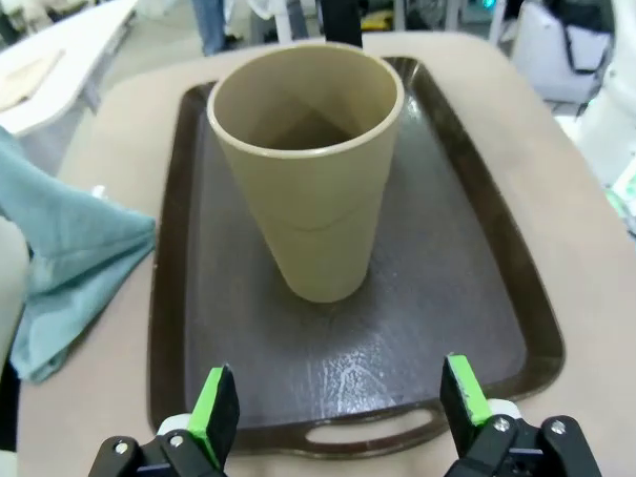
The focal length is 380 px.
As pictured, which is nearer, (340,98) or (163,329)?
(340,98)

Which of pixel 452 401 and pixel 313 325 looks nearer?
pixel 452 401

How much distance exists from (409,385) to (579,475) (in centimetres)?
18.0

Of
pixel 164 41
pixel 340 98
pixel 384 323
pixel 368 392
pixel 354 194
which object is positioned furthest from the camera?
pixel 164 41

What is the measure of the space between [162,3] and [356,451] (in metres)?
3.232

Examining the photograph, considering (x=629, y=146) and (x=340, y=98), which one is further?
(x=629, y=146)

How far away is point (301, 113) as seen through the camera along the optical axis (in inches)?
8.40

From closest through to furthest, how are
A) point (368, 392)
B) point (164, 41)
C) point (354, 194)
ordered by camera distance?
1. point (354, 194)
2. point (368, 392)
3. point (164, 41)

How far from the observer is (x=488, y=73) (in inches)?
17.98

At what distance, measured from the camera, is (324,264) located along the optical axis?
0.220 m

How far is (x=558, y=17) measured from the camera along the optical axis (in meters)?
1.352

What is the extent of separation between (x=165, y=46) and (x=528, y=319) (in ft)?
8.496

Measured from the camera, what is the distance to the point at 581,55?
1454 mm

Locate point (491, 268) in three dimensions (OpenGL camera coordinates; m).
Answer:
(0.139, -0.023, -0.286)

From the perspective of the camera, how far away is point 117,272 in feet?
0.988

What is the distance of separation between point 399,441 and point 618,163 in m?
0.545

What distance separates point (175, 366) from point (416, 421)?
171 mm

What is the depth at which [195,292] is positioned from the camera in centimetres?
29.0

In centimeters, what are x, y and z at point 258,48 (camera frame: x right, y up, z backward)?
(-8.8, 28.1, -51.4)

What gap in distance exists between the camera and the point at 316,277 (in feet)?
0.777

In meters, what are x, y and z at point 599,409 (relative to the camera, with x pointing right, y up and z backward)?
(0.214, -0.127, -0.211)

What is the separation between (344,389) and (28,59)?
103.2 centimetres

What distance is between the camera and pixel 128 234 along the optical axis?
0.987 feet
